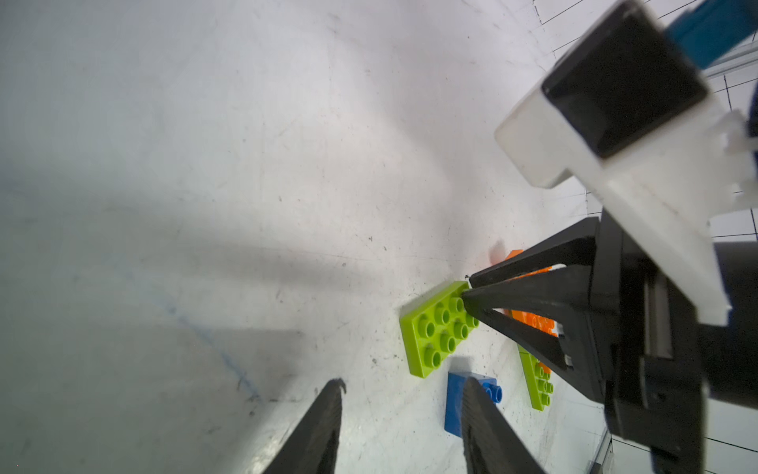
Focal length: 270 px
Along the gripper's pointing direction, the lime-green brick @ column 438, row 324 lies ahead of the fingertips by 57 millimeters.
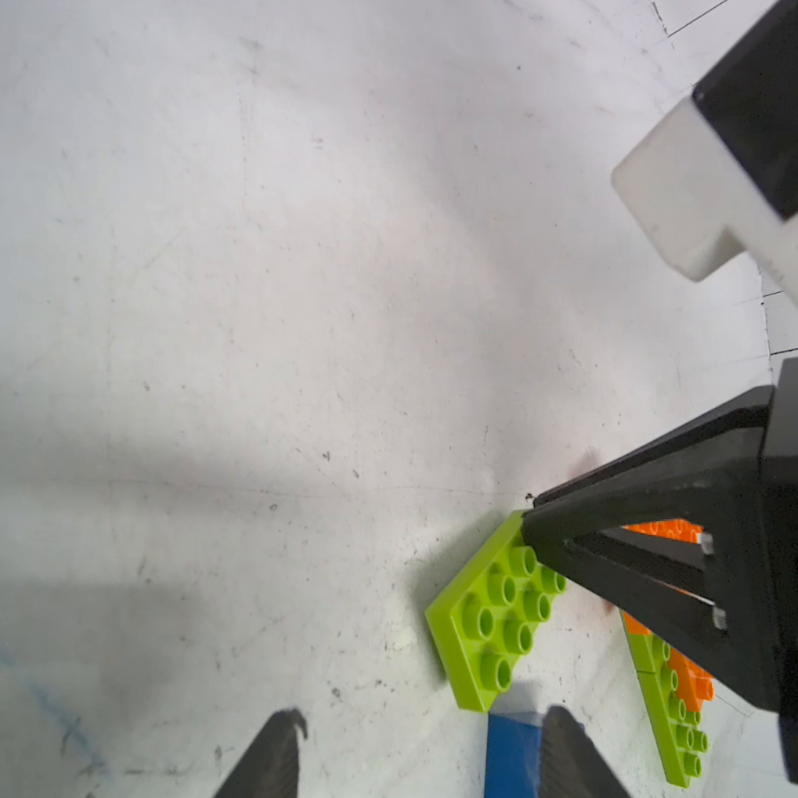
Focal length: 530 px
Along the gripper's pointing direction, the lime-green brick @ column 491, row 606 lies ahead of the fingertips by 60 millimeters.
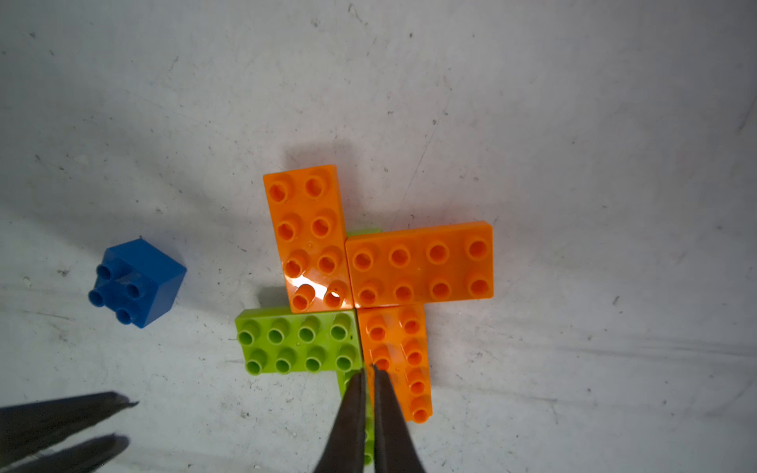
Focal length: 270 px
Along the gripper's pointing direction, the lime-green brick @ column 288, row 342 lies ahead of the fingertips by 36 millimeters.
